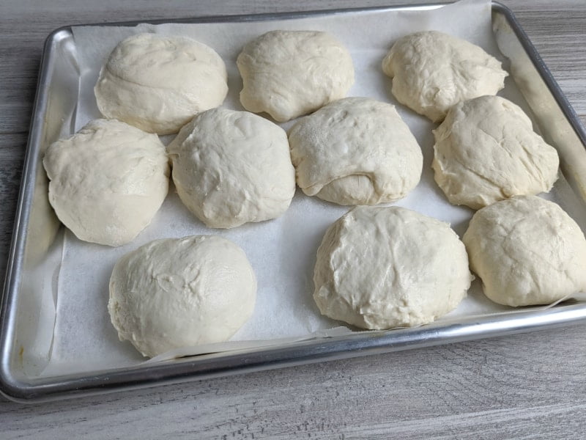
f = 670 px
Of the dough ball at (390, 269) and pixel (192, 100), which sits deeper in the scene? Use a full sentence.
Seen from the camera, of the dough ball at (390, 269) and pixel (192, 100) the further one is pixel (192, 100).
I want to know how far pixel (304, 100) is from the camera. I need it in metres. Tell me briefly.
Looking through the camera, pixel (304, 100) is about 0.545 metres away.
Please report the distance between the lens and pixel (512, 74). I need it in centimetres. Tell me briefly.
The distance from the camera to pixel (512, 74) is 59.8 centimetres.
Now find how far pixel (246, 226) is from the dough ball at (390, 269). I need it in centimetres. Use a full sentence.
The vector from the dough ball at (390, 269) to pixel (246, 226) has a length of 11.9 centimetres.
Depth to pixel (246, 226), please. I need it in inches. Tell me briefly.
Pixel (246, 226) lies at roughly 19.9 inches from the camera.
